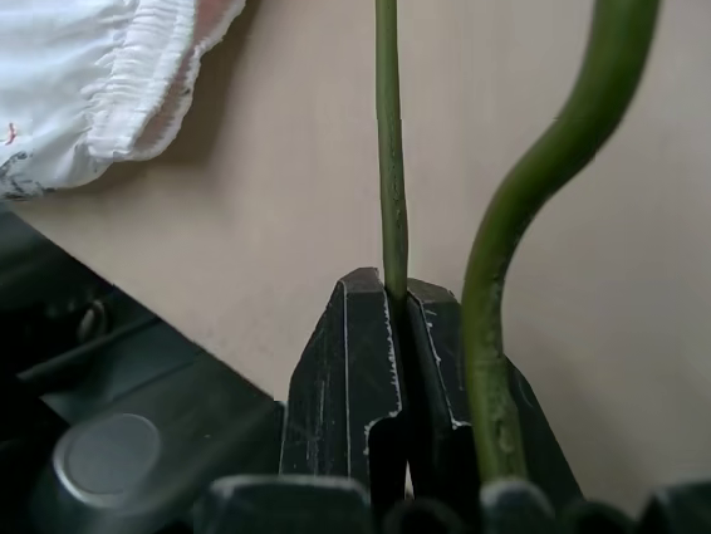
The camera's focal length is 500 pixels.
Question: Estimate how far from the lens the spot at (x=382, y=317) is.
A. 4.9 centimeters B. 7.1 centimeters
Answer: B. 7.1 centimeters

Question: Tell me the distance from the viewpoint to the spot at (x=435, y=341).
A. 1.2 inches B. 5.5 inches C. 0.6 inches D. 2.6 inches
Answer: D. 2.6 inches

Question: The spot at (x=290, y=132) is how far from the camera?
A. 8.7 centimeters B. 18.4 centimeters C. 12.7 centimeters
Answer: B. 18.4 centimeters

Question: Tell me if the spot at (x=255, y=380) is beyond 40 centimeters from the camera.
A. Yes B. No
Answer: B. No

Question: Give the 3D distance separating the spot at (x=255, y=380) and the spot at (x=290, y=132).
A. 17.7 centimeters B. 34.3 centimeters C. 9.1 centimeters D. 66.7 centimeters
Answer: C. 9.1 centimeters

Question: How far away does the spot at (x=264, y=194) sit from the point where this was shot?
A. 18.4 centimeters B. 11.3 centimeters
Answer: A. 18.4 centimeters

